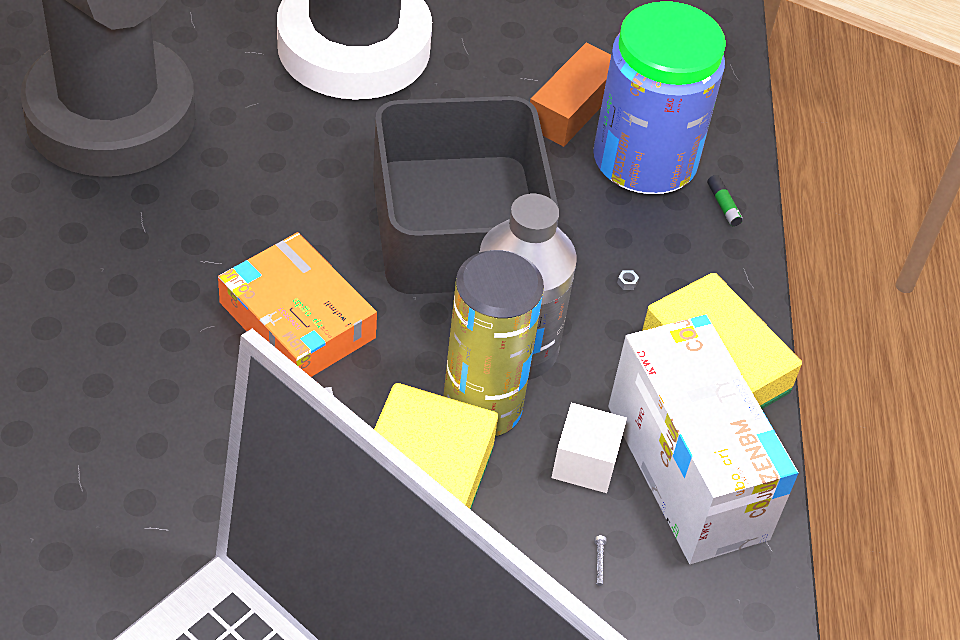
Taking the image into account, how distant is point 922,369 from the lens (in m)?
2.35

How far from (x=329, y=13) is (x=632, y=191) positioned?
26.3cm

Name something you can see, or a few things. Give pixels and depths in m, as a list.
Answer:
- can [494,333]: 0.975 m
- nut [630,276]: 1.159 m

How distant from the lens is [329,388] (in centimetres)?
103.5

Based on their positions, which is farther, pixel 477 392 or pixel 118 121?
pixel 118 121

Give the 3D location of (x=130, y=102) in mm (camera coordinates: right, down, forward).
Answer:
(-250, -156, 1165)

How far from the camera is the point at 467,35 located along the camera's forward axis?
4.296 ft

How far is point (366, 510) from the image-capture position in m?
0.84

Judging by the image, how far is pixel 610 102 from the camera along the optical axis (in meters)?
1.17

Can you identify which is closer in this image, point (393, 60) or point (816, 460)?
point (393, 60)

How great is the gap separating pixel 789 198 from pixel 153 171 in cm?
153.1

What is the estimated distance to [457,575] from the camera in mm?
814

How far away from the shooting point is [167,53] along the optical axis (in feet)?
3.99

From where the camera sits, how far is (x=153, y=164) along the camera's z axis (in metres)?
1.19

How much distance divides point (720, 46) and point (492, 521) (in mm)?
372

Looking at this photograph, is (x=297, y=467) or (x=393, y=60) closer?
(x=297, y=467)

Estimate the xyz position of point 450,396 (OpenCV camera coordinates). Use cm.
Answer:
(-1.9, 4.9, 104.8)

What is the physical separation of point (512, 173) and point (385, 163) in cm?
12.4
